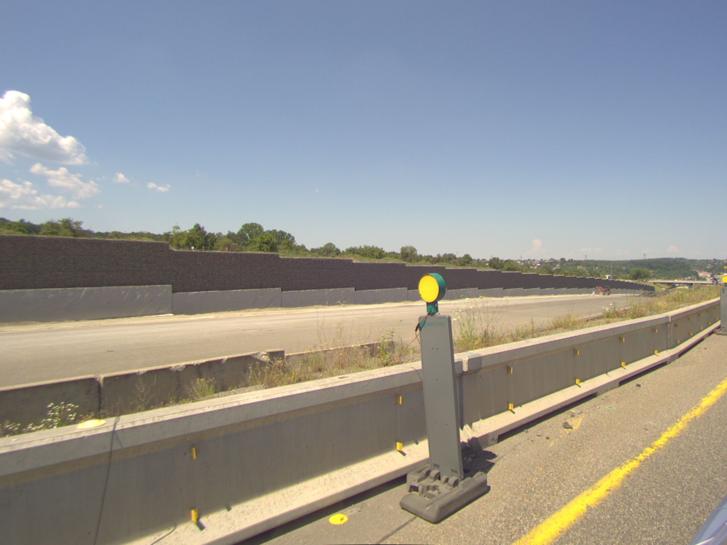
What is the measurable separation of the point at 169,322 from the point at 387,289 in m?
29.8

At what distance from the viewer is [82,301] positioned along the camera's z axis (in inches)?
1137

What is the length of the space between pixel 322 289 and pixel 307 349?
28.9 meters

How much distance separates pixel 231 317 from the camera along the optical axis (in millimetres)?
29910

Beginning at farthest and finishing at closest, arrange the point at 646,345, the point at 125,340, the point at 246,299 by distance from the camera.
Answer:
the point at 246,299, the point at 125,340, the point at 646,345

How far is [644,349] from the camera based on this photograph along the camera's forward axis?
22.5 ft

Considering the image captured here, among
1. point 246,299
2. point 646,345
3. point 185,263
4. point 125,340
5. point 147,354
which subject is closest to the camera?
point 646,345

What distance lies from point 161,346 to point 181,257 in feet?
61.1

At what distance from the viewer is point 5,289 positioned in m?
26.2

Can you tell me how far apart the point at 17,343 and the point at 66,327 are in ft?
21.6

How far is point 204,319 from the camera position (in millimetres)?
28271

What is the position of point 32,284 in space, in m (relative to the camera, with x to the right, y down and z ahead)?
(-19.31, 0.70, 27.21)

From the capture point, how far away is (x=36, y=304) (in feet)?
89.0

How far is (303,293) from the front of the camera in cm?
4286

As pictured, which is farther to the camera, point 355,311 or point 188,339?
point 355,311

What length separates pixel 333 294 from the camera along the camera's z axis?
45.9 metres

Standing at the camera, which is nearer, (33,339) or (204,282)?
(33,339)

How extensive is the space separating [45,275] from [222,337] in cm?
1557

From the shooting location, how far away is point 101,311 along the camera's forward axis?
29.7 metres

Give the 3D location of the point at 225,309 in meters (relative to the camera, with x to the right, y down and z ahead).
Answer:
(-10.96, 2.84, 36.51)

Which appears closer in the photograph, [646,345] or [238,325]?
[646,345]

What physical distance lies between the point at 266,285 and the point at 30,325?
1816 cm

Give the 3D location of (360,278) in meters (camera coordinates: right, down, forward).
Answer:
(-0.32, 0.62, 49.52)
